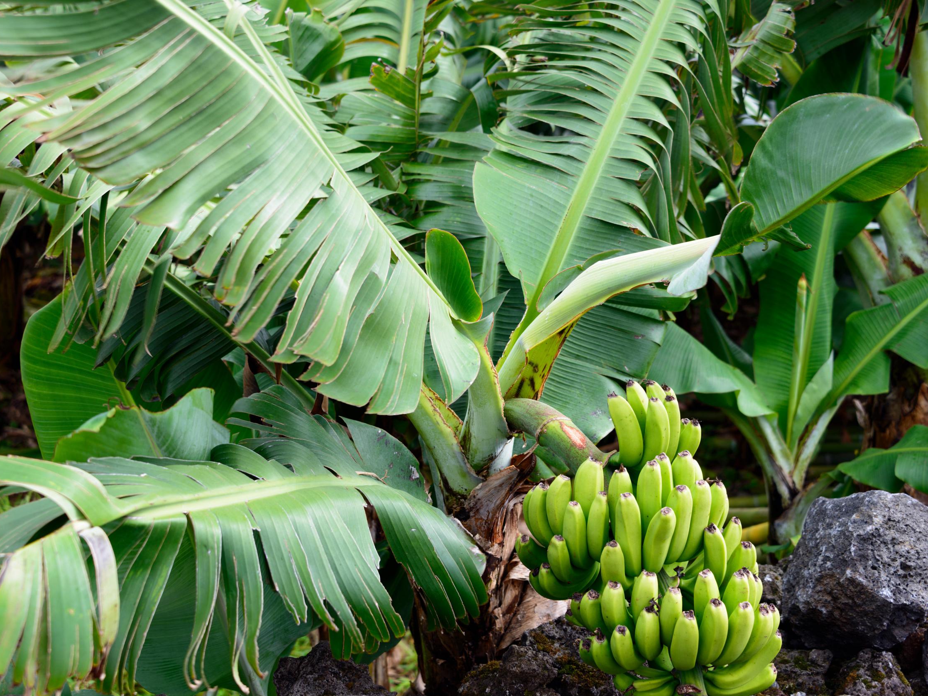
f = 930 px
[request] distance the green banana @ (x=629, y=533) and the green frond @ (x=223, y=555)
Answer in m.
[reply] 0.69
[request] Give me the range from the camera to the green banana @ (x=629, y=533). Answer in m.
[reply] 1.60
